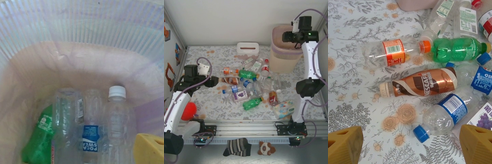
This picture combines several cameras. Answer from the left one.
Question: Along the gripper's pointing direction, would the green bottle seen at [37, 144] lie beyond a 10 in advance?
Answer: no

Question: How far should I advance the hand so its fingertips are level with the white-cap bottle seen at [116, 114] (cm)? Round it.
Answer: 18 cm

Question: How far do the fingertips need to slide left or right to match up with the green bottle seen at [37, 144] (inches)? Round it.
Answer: left by 2 in

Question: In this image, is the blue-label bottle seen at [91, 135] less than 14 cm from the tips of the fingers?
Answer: no

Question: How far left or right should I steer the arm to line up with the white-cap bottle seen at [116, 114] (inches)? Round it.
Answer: right by 4 in

